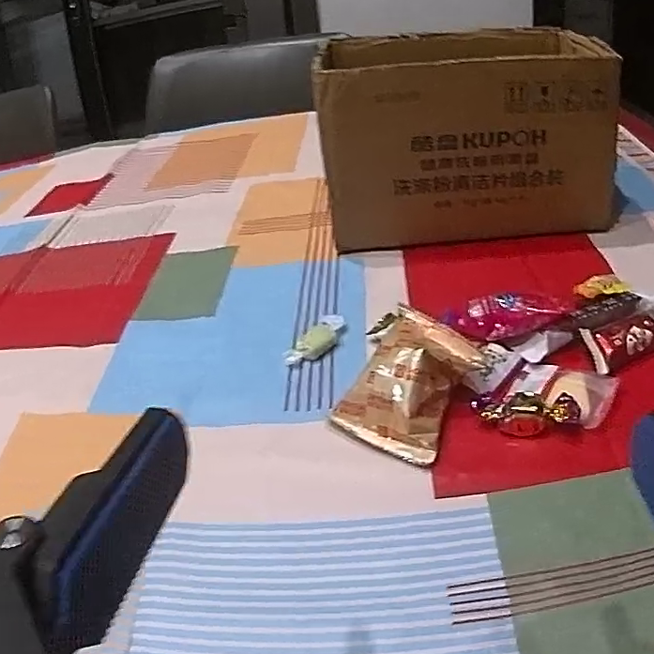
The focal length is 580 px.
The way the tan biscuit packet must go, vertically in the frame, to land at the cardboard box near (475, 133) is up.
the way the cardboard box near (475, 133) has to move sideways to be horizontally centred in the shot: left.
